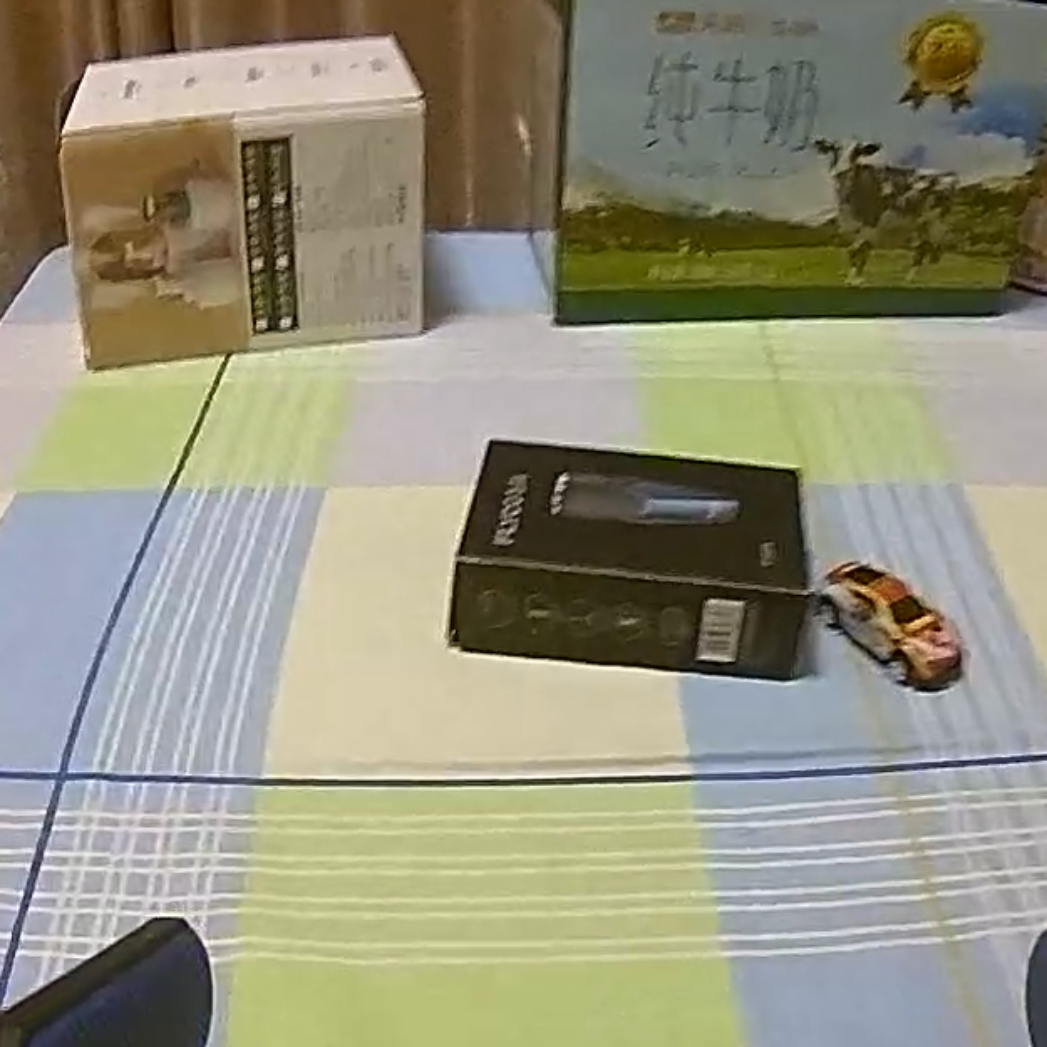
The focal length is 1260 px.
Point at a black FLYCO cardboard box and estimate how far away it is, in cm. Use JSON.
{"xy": [620, 558], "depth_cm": 44.0}
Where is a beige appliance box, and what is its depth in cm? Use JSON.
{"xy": [238, 188], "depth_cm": 56.5}
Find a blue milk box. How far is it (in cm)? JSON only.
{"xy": [779, 119], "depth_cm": 61.1}
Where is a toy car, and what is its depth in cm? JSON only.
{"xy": [871, 603], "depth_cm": 47.1}
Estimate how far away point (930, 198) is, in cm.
65.8
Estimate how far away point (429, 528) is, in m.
0.520
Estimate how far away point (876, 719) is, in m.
0.449
